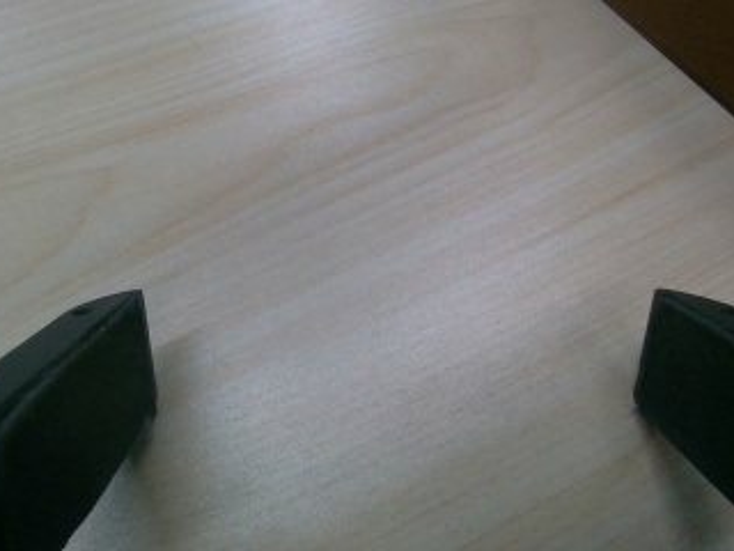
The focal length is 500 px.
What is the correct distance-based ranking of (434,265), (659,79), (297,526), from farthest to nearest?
(659,79)
(434,265)
(297,526)

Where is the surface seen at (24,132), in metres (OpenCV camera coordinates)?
(-0.089, -0.037, 0.124)

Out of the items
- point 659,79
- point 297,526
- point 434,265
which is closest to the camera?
point 297,526

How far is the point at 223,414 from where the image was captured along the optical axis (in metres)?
0.096

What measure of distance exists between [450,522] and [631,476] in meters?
0.035

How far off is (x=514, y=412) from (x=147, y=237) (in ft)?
0.289

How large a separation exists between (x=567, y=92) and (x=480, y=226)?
5.2 cm

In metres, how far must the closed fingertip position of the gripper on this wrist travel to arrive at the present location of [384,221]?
0.019

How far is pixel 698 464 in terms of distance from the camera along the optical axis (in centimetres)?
7.8

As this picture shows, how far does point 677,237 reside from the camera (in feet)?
0.386

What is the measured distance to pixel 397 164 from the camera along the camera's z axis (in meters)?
0.124

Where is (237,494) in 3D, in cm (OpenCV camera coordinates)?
(-2.4, 4.0, 9.0)

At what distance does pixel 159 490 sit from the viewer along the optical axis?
0.295 feet

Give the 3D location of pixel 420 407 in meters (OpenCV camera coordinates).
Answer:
(0.010, 0.026, 0.098)

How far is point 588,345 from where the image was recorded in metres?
0.105

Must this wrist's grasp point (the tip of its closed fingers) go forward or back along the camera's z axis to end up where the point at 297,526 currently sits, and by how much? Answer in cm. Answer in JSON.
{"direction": "back", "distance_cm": 2.4}

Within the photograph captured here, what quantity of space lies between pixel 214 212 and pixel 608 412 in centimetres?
9.5

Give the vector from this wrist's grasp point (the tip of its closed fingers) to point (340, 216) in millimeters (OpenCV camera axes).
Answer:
(-11, -20, 4)

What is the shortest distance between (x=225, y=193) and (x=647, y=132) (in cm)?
10.9

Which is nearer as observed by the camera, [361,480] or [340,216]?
[361,480]

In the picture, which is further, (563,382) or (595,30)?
(595,30)

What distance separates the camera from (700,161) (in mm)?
128

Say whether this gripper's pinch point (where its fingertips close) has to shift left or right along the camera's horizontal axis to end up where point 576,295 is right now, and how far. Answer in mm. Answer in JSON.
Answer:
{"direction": "right", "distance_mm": 41}

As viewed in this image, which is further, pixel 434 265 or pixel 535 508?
pixel 434 265

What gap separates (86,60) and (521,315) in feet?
0.443

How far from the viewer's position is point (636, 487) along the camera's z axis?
0.093m

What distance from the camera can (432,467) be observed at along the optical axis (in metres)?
0.093
